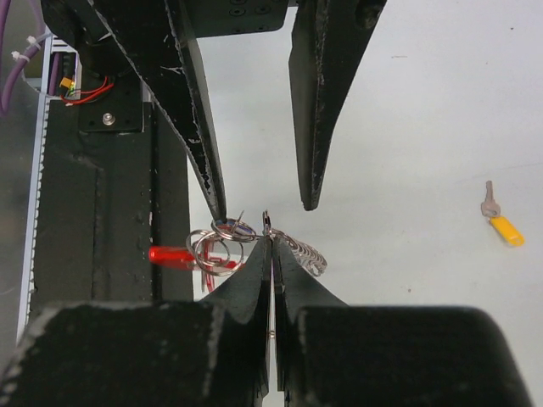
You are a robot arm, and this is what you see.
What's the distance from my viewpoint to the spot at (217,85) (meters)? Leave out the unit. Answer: 0.431
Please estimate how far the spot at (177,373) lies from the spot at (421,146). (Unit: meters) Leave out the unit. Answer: 0.472
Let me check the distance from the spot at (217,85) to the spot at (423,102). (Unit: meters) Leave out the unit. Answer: 0.288
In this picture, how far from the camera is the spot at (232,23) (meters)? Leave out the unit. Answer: 0.138
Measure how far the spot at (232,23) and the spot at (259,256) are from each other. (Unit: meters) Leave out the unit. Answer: 0.097
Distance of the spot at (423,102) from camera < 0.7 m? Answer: yes
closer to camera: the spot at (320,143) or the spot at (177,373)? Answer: spot at (177,373)
